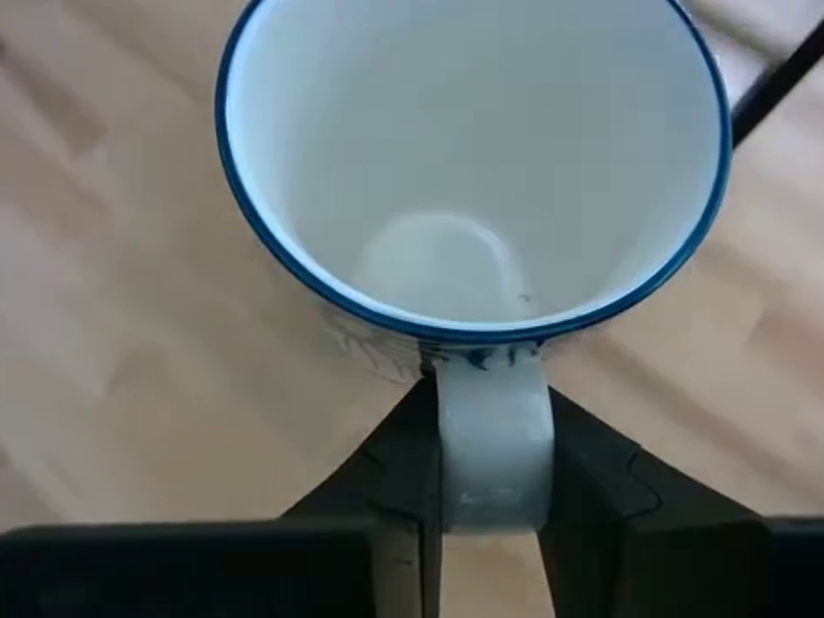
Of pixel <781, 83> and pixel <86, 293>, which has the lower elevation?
It's pixel <86, 293>.
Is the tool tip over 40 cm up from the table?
no
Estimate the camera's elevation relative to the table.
The camera is at 31.5 cm.
